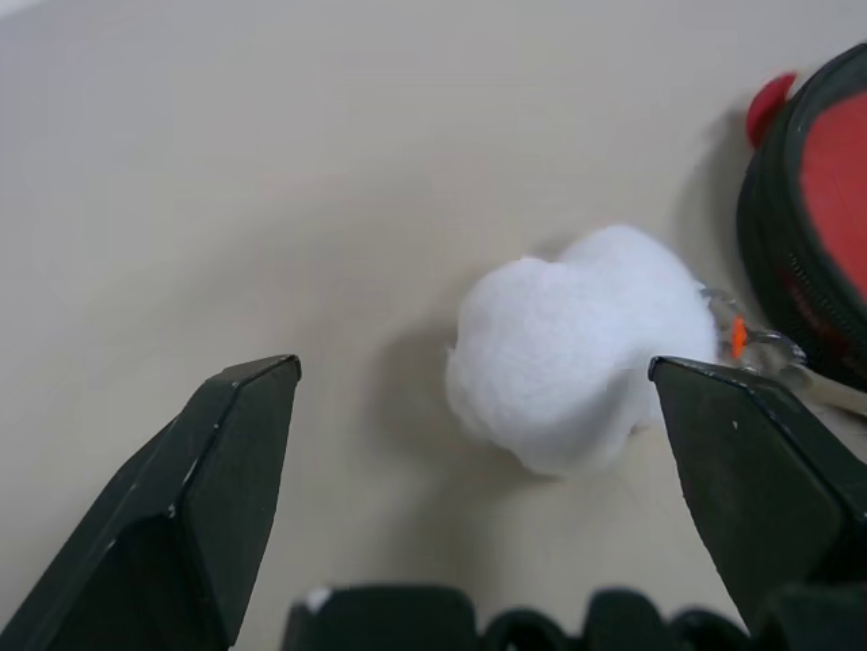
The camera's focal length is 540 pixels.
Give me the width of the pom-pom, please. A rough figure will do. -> 0.06 meters
